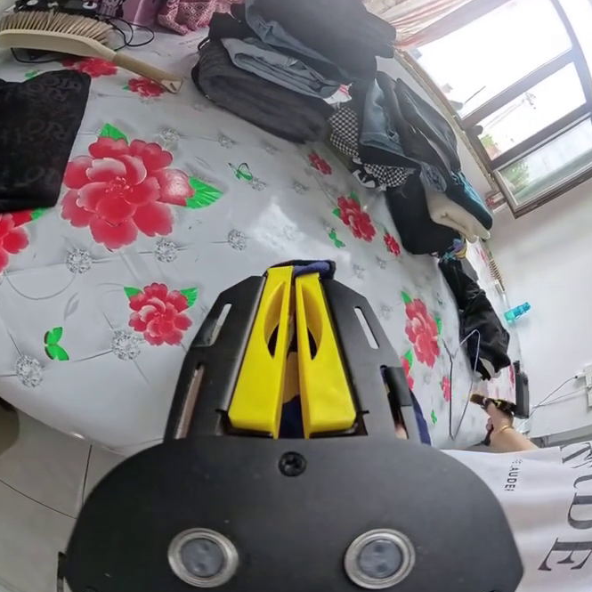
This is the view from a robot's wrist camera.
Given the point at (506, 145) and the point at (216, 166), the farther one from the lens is the point at (506, 145).
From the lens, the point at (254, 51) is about 32.8cm away.
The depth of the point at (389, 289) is 55.7cm.
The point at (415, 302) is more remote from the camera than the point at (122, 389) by 41.6cm.
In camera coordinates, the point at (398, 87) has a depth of 45.3cm.
